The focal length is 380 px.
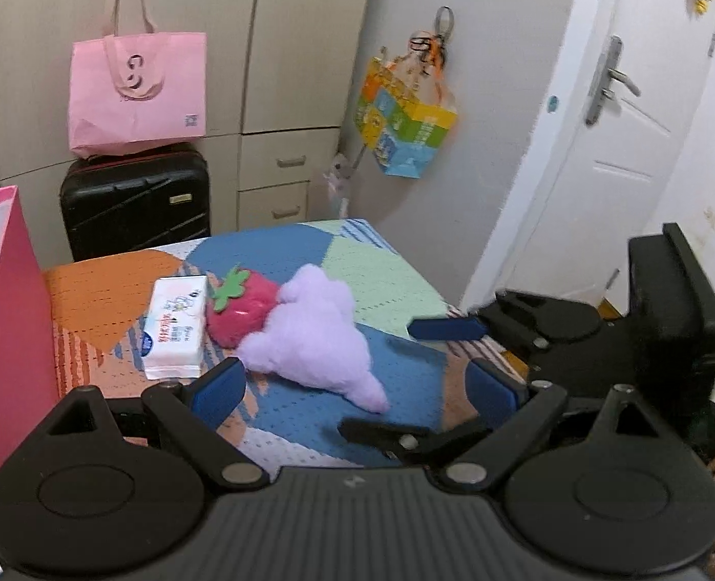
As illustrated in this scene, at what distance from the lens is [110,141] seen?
2.071 ft

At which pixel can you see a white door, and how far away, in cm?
[619, 111], 68.8 cm

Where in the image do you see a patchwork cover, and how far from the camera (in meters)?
(378, 275), 0.372 meters

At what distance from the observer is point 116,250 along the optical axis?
2.356ft

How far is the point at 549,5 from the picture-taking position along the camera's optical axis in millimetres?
493

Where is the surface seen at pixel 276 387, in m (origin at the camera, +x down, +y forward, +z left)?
(0.066, 0.251, 0.055)

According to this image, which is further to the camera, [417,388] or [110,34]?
[110,34]

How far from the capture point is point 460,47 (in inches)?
27.78

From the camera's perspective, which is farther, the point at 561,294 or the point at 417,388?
the point at 561,294

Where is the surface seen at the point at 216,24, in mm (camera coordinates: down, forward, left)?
(-643, 715, 341)

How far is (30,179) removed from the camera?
653mm

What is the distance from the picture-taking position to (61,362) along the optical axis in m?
0.212

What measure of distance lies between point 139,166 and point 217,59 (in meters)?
0.347

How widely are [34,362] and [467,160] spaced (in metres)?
0.821

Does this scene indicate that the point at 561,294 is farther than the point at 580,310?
Yes

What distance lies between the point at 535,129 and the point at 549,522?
73.7 centimetres

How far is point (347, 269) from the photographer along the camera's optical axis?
14.42 inches

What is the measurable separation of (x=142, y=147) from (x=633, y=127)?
1.222m

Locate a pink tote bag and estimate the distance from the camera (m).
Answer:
(138, 96), 0.631 m

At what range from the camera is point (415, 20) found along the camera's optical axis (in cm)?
79.6

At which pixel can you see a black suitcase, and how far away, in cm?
(135, 201), 68.4 cm
